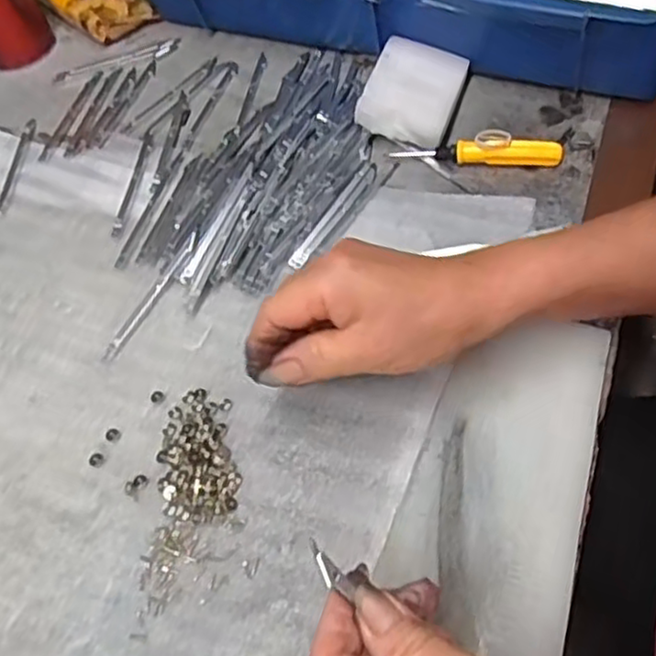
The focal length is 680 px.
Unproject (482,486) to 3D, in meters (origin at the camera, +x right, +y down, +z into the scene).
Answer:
(0.077, 0.077, 0.330)

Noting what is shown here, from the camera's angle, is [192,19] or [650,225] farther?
[192,19]

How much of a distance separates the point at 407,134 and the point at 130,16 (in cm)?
25.6

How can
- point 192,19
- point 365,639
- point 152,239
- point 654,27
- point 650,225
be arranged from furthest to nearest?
1. point 192,19
2. point 152,239
3. point 654,27
4. point 650,225
5. point 365,639

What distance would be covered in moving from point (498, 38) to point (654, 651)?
1.257 ft

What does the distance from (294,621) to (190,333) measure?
16.9 centimetres

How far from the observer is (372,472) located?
1.137 ft

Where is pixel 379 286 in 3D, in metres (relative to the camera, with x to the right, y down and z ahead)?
(0.023, -0.018, 0.288)

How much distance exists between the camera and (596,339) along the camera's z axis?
352mm

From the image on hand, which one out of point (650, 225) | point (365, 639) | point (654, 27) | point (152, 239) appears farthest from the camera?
point (152, 239)

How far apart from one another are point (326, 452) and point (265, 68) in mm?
307

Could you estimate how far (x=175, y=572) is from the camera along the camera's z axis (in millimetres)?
347

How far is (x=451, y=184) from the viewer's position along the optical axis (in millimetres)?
432

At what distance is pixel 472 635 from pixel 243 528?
12.1 cm

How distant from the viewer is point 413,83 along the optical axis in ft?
1.471

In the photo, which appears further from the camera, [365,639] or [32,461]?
[32,461]

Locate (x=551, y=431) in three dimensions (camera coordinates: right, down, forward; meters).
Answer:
(0.115, 0.052, 0.334)

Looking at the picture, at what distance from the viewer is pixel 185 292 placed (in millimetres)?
420

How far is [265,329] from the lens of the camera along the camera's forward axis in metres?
0.313

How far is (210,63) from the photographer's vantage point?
53.0 centimetres

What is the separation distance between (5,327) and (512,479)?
305mm

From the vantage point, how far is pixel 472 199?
0.421 metres

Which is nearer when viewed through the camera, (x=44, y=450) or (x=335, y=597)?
(x=335, y=597)
